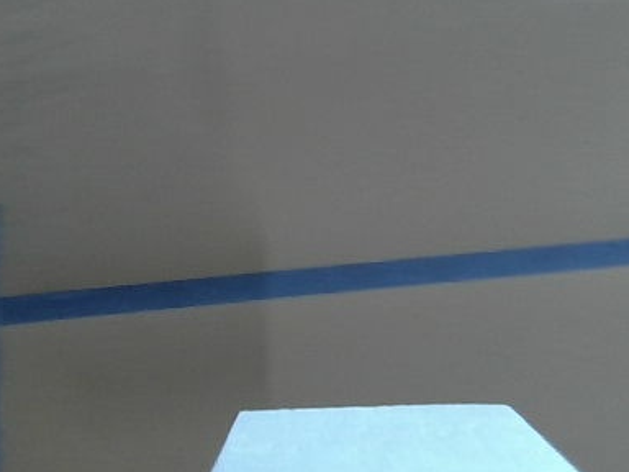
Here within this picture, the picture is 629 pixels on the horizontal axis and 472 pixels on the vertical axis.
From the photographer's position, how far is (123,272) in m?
0.267

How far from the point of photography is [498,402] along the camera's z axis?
26.8cm

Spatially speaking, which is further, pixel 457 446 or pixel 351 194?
pixel 351 194

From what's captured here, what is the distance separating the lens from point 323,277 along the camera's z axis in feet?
0.883

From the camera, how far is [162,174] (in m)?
0.269

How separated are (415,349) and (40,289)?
0.433 ft

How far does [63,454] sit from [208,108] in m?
0.129

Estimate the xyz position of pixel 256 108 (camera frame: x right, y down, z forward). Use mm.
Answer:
(-21, -45, 271)

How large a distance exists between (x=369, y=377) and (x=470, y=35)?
0.421 ft

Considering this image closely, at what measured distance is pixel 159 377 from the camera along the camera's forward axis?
266 mm

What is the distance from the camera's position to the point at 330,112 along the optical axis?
27.2 centimetres

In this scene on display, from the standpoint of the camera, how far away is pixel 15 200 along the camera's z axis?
0.878 ft

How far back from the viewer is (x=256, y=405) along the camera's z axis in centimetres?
26.6

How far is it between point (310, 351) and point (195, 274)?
0.048m

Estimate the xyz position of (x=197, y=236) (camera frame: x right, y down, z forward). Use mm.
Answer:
(-41, 0, 269)

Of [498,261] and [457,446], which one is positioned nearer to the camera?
[457,446]

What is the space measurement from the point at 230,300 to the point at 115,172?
0.198 feet

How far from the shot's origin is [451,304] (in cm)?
26.9

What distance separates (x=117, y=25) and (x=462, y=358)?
0.170 metres

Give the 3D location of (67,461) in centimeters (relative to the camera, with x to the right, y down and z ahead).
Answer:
(-8.4, 7.7, 26.3)
